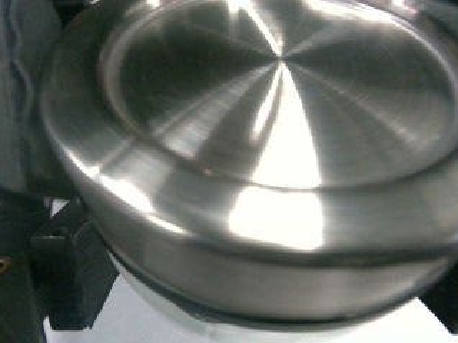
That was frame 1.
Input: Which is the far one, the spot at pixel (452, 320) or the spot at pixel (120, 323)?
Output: the spot at pixel (120, 323)
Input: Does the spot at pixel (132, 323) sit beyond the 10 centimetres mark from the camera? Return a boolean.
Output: true
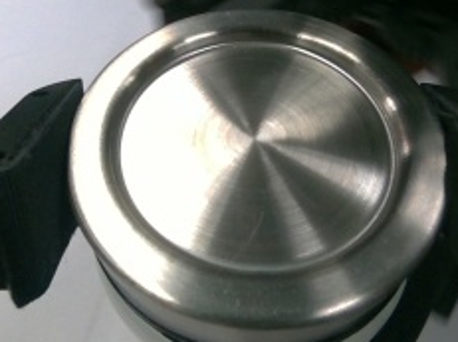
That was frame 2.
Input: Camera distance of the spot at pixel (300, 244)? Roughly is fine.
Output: roughly 7 centimetres
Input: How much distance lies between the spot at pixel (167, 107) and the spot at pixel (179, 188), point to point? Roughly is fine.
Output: roughly 2 centimetres
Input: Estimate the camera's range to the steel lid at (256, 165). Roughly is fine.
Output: roughly 8 centimetres
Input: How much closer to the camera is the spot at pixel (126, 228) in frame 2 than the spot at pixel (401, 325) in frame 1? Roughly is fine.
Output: 10 centimetres
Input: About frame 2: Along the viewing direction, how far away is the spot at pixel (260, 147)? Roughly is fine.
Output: roughly 8 centimetres
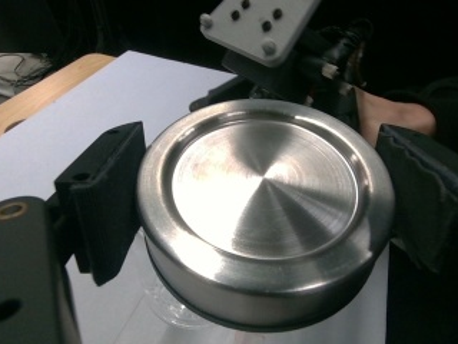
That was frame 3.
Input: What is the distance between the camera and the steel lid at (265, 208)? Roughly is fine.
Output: roughly 8 centimetres
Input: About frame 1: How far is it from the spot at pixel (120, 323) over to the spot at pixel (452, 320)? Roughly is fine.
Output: roughly 15 centimetres
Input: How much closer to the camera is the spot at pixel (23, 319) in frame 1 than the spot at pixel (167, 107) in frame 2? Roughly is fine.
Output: 3 centimetres
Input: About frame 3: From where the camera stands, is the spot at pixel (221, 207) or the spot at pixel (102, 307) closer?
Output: the spot at pixel (221, 207)
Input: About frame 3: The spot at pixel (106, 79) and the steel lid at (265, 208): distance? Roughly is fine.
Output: roughly 53 centimetres
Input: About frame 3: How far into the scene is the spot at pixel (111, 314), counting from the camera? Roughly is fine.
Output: roughly 26 centimetres
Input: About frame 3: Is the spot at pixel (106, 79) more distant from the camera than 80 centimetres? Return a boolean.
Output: false
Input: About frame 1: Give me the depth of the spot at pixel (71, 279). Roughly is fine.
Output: roughly 7 centimetres
